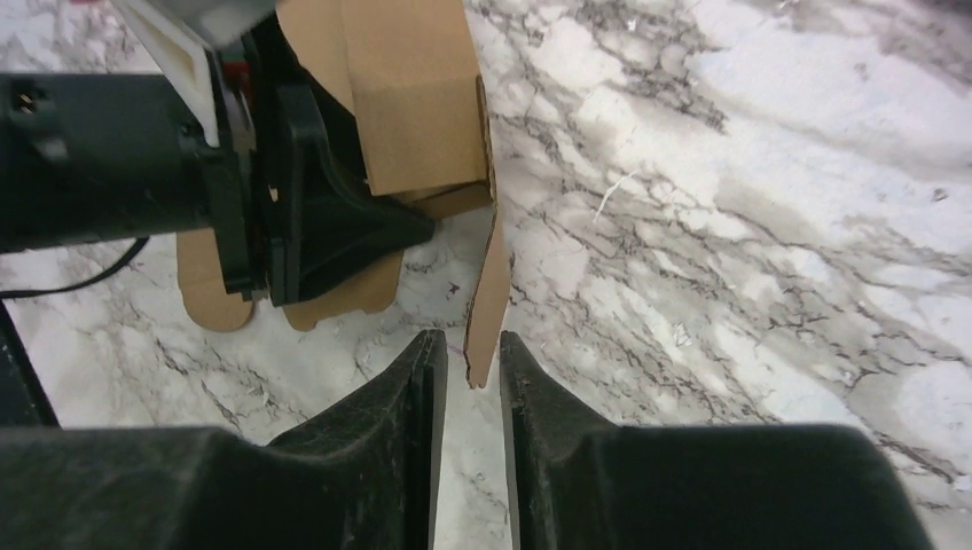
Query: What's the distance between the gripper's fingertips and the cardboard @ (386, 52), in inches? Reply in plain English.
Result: Around 4.8 inches, I'd say.
